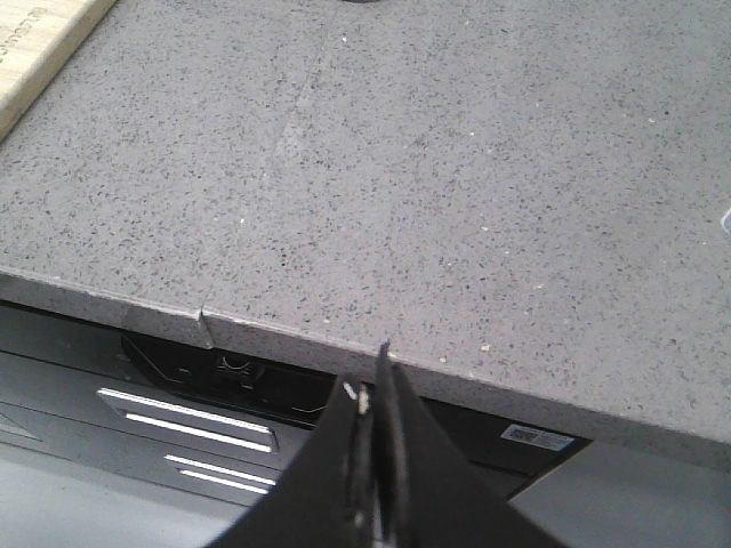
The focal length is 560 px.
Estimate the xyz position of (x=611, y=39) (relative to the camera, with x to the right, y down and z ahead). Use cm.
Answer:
(18.2, -16.1, 41.4)

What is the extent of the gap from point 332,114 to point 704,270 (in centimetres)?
23.0

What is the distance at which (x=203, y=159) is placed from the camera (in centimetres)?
33.3

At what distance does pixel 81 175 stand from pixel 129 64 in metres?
0.097

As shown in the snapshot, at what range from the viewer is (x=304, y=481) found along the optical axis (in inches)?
2.96

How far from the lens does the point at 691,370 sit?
273mm

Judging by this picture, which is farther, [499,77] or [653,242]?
[499,77]

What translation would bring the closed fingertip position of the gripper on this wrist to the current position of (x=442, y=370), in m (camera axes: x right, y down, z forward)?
(0.035, 0.020, 0.151)

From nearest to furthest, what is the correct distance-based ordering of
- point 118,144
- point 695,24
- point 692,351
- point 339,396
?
point 339,396
point 692,351
point 118,144
point 695,24

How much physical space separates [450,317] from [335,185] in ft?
0.339

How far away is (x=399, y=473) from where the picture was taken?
7.7 centimetres

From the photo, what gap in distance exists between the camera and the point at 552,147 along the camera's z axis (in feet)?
1.150

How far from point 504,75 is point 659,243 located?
0.501ft

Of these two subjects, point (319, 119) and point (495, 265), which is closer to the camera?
point (495, 265)

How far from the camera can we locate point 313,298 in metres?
0.285

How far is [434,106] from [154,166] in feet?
0.582

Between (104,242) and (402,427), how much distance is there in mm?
258

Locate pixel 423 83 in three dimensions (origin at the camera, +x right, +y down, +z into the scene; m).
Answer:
(0.041, -0.118, 0.377)

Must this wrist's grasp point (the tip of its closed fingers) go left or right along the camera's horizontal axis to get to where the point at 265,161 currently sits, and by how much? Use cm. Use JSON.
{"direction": "left", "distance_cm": 6.0}

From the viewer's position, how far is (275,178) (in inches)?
12.84

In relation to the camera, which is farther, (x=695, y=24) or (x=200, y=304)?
(x=695, y=24)

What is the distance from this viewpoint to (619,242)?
0.313 meters

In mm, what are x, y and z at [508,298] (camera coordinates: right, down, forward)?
(76, 20, 290)

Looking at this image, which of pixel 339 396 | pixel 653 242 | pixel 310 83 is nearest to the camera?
pixel 339 396

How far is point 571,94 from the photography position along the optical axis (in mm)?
378

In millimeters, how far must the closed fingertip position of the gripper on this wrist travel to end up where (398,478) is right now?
40

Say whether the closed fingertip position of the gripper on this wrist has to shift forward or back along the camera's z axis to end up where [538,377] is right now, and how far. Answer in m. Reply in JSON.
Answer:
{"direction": "forward", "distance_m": 0.151}
